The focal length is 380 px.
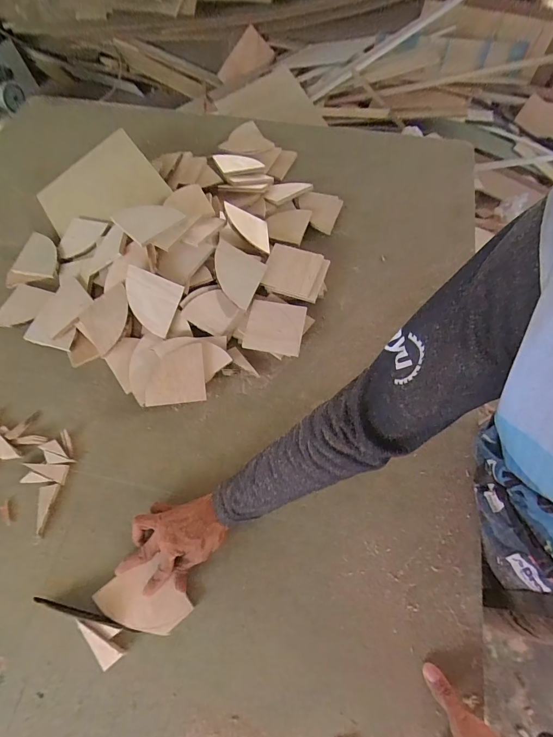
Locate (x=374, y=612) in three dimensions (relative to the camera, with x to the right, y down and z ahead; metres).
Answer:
(0.133, 0.329, 0.508)

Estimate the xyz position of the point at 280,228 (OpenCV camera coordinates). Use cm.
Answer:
(0.8, -28.2, 76.1)

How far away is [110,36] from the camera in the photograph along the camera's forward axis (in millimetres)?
1777

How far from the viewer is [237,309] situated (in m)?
0.683

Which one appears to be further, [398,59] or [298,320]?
[398,59]

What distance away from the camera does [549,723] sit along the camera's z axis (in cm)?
101.9

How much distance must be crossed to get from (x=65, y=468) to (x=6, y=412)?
15.9 cm

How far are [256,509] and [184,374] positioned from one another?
26.1 centimetres

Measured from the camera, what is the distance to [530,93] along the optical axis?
1.399 m

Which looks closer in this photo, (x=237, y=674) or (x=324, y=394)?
(x=237, y=674)

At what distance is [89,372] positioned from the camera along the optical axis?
67.4cm

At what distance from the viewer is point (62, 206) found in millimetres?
813

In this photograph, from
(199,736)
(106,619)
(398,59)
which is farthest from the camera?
(398,59)

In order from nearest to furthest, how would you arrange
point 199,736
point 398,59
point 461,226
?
point 199,736
point 461,226
point 398,59

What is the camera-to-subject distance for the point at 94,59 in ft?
6.674

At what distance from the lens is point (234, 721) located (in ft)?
1.514

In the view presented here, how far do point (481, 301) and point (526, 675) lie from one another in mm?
1351

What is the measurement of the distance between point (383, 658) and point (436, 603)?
99 mm

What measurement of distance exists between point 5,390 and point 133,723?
0.538 metres

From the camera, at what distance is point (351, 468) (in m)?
0.438

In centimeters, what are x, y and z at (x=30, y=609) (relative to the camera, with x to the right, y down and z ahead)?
(-33.7, 33.0, 51.6)

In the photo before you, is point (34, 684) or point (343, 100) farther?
point (343, 100)

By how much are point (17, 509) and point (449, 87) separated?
69.19 inches
